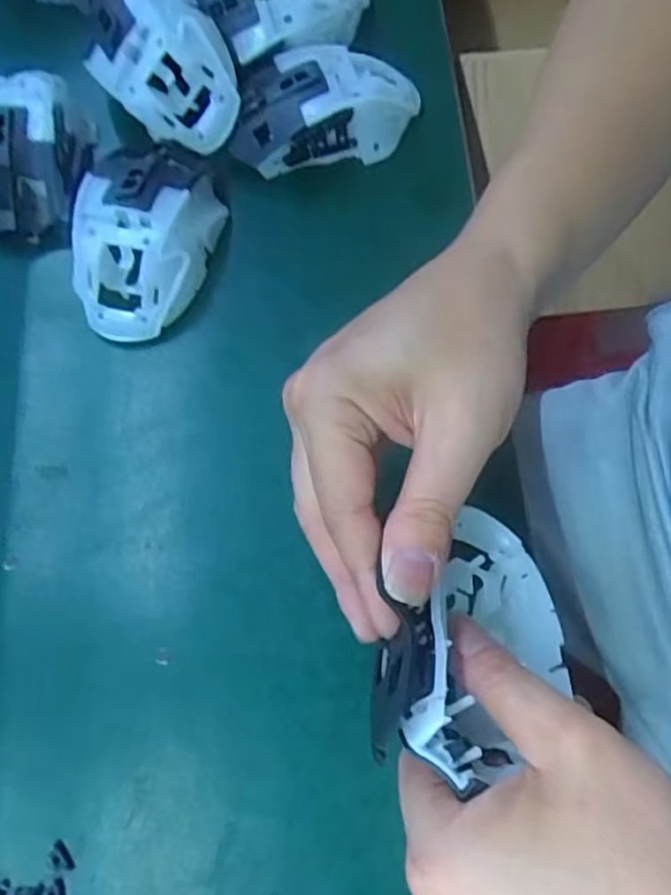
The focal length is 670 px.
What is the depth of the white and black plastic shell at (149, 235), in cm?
35.9
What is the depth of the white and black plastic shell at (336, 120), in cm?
39.1
